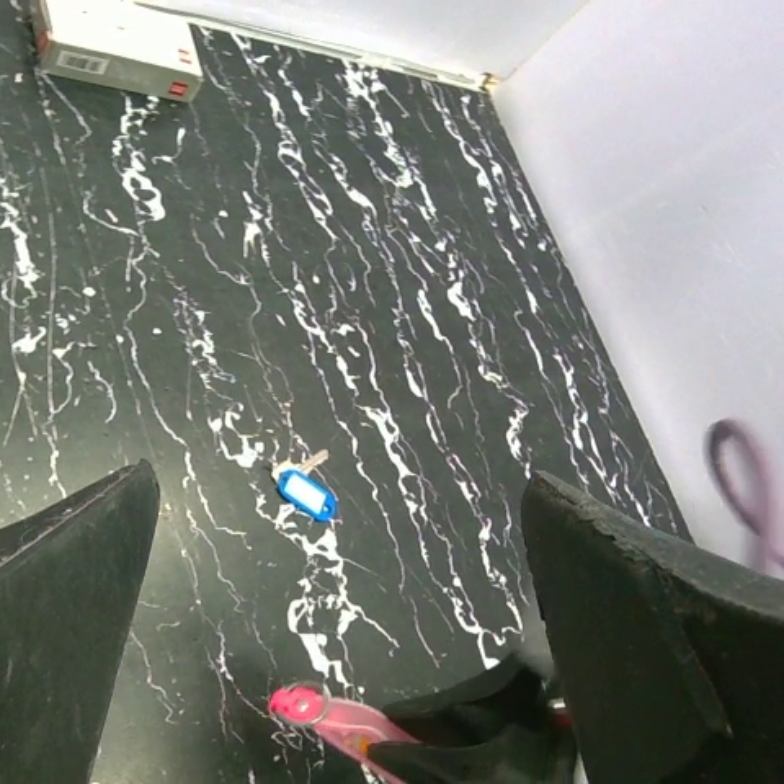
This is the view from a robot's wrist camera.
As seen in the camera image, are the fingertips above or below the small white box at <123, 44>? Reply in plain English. The fingertips appear below the small white box at <123, 44> in the camera image.
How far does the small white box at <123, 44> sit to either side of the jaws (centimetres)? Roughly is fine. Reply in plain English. 16 centimeters left, more or less.
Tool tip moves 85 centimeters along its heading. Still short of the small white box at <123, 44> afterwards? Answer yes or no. no
